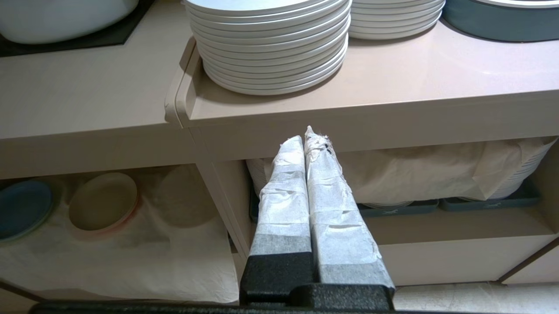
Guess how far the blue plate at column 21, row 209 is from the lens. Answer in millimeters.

838 mm

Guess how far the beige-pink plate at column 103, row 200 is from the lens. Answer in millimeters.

832 mm

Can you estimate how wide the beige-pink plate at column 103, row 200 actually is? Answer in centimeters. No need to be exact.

20 cm

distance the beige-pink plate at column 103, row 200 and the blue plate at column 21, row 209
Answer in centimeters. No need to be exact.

25 cm

